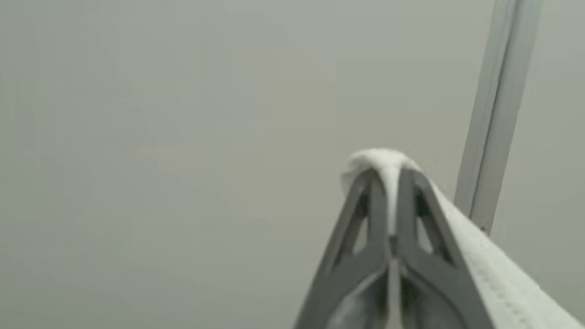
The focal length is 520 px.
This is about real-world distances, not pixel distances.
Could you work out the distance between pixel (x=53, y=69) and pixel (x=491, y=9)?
Close to 54.6 centimeters.
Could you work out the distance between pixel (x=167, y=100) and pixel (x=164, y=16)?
Close to 10.0 centimeters.
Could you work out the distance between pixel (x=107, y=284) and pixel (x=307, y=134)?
Close to 31.9 centimeters.
